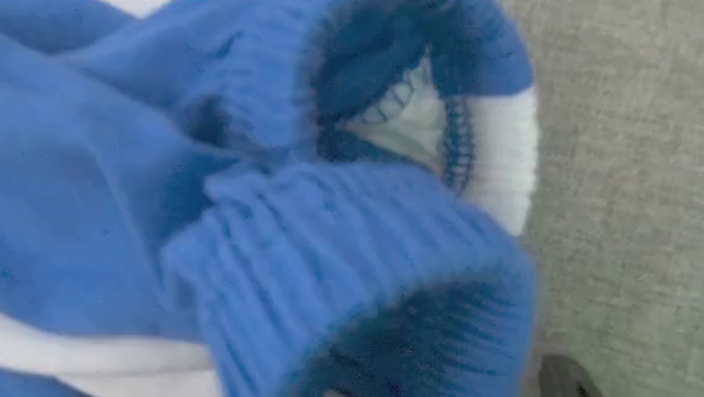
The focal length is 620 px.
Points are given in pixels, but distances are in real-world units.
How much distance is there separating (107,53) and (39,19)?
0.091 feet

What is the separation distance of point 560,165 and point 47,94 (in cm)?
7.5

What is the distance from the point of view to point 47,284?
9.5cm

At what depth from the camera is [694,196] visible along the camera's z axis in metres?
0.09

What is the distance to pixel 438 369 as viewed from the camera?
0.08 meters

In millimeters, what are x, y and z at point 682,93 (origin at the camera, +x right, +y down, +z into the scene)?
(52, -17, 96)

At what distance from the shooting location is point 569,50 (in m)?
0.10

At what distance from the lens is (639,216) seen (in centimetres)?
9.6

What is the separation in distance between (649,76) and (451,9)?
39 millimetres

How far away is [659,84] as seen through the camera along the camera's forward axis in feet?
0.32

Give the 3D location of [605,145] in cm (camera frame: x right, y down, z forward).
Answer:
(4.1, -0.9, 9.9)

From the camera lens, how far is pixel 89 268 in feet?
0.30

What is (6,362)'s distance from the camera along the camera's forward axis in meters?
0.10

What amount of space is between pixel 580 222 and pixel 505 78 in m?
0.03

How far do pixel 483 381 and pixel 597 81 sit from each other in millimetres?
52

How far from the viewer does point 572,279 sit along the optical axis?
0.323 feet

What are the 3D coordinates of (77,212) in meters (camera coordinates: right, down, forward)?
(-0.037, 0.002, 0.090)
